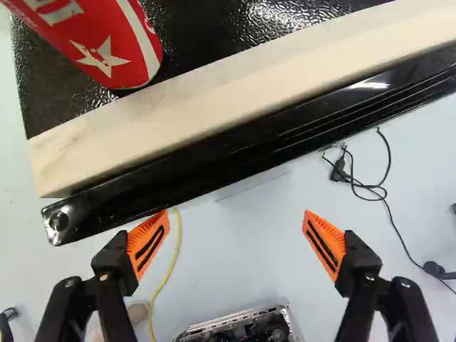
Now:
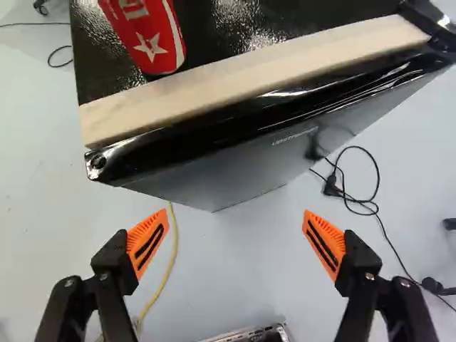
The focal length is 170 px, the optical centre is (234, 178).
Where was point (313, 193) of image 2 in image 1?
[320, 179]
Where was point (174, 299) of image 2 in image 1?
[182, 284]
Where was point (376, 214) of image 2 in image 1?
[384, 199]
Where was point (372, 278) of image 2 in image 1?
on the gripper
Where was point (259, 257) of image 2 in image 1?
[263, 244]
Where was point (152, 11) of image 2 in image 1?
[87, 6]
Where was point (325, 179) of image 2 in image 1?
[333, 163]
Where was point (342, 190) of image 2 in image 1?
[350, 175]
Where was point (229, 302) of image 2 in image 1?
[234, 286]
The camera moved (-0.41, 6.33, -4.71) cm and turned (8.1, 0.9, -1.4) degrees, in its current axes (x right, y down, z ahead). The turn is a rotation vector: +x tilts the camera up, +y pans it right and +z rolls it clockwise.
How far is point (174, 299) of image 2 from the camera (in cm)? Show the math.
Match in image 1: (182, 284)
Lens distortion: small
Without the rotation = (182, 284) rotated by (-8.1, -0.9, 1.4) degrees = (170, 320)
Parallax in y = 320 − 299 = 21 px
Pixels from centre = 320 − 178 = 142 px
Depth = (focal length × move down − pixels from centre × move ahead) ÷ parallax = (170 × 6.33 − 142 × (-4.71)) ÷ 21 = (1076.1 − (-668.82)) ÷ 21 = 1744.92 ÷ 21 = 83.1 cm
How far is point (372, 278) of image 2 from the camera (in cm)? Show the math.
Match in image 1: it moves with the camera, so can't triangulate
Depth by eye ≈ 10.4 cm
